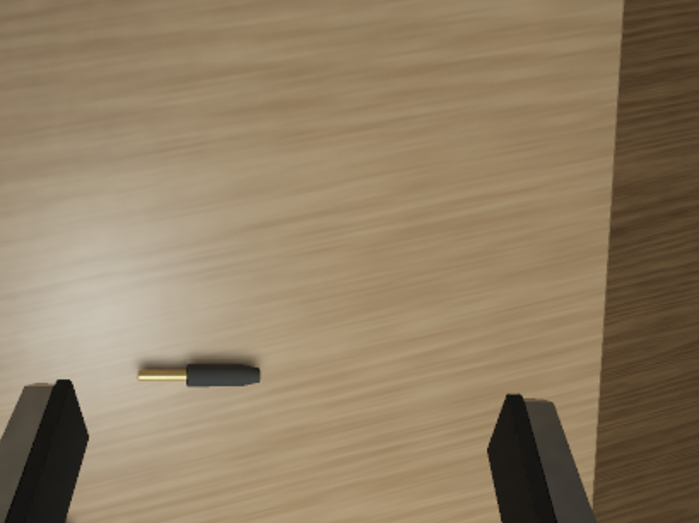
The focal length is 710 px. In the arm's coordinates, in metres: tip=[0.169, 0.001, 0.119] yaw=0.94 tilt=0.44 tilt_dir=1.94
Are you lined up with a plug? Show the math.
Plug: at (205, 375)
Where the gripper would land: (190, 185)
Gap right in the picture ~ 0.002 m
Gap up in the picture ~ -0.068 m
Picture right, in the arm's axes = (cos(yaw), sin(yaw)) = (cos(0.94), sin(0.94)) = (0.590, 0.808)
Picture up, in the arm's axes = (-sin(yaw), cos(yaw)) = (-0.808, 0.590)
Move = gap right * picture right + gap up * picture up = 0.002 * (0.590, 0.808) + (-0.068) * (-0.808, 0.590) = (0.056, -0.039) m
Goal = tip + move = (0.169, 0.001) + (0.056, -0.039) = (0.225, -0.038) m
Distance to move = sqrt(0.056**2 + (-0.039)**2) = 0.068 m
Lined up (within 0.02 m)? 0.068 >= 0.02, so no
